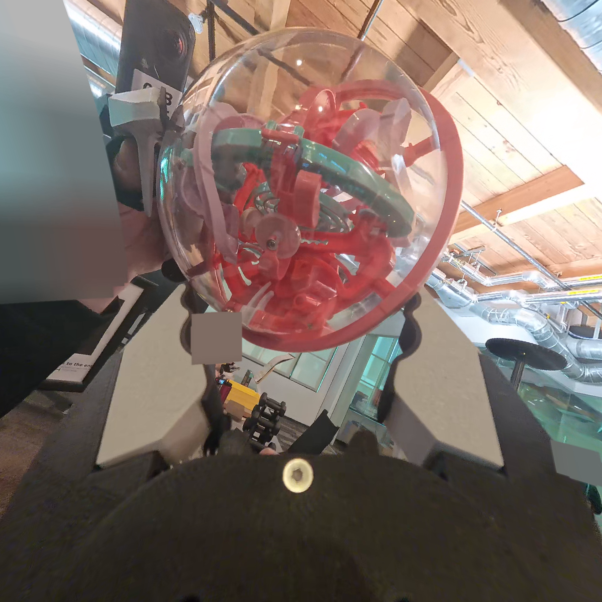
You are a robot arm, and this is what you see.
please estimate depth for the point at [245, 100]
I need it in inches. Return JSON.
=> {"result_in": 4.0}
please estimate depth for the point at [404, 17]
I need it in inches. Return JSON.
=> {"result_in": 64.9}
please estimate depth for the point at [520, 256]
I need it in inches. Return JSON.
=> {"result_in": 119.3}
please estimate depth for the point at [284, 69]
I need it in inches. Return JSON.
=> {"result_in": 4.1}
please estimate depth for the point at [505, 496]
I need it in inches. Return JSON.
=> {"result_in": 2.0}
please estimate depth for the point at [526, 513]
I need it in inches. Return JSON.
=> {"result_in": 1.9}
